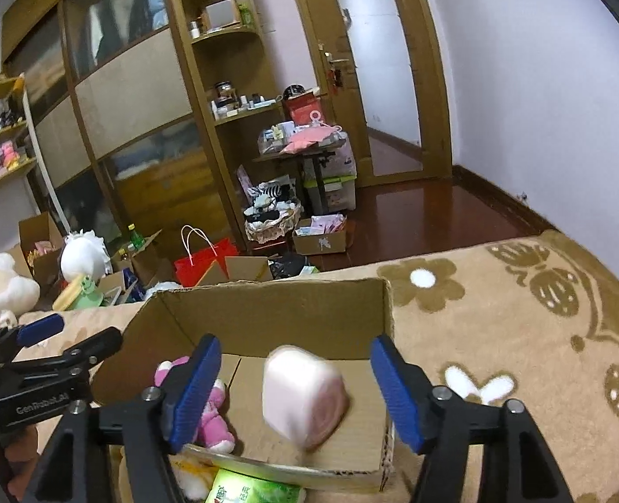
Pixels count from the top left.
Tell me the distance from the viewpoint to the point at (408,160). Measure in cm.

184.9 cm, roughly.

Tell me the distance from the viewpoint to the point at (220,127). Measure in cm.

114.1 cm, roughly.

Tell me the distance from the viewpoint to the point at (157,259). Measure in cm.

113.5 cm, roughly.

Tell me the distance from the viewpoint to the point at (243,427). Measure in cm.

21.5 cm, roughly.

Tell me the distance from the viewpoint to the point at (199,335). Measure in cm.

29.0 cm, roughly.

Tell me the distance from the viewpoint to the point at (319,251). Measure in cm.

122.7 cm, roughly.

